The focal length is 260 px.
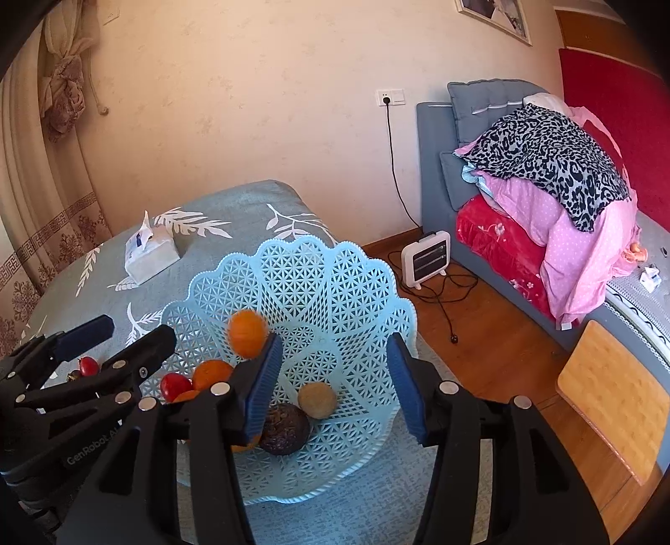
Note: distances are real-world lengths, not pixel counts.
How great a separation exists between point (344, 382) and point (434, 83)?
1.635m

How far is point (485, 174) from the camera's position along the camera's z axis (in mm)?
1023

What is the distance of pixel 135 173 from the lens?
84.6 cm

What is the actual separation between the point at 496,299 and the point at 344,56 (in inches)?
56.35

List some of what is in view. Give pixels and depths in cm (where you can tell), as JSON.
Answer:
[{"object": "wooden board", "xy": [612, 394]}, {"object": "tan round fruit", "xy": [317, 399], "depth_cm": 15.4}, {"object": "dark wrinkled fruit", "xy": [284, 429], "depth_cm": 13.7}, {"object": "small white heater", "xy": [425, 260], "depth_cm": 122.5}]

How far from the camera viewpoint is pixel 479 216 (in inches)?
43.81

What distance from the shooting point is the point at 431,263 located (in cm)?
125.7

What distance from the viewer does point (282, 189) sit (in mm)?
522

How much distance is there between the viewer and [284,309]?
24.0cm

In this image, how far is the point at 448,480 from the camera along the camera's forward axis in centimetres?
4.0

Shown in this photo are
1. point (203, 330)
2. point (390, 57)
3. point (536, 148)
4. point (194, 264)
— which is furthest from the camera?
point (390, 57)

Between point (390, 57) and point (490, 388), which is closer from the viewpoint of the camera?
point (490, 388)

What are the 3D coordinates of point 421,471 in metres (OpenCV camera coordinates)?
(0.054, 0.120, 0.117)

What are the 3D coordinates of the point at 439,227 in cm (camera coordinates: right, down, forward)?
(64.2, -28.5, 144.1)

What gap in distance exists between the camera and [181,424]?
61 mm

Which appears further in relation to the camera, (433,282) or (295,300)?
(433,282)

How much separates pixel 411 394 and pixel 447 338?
1.096m

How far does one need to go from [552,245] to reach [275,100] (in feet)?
4.285
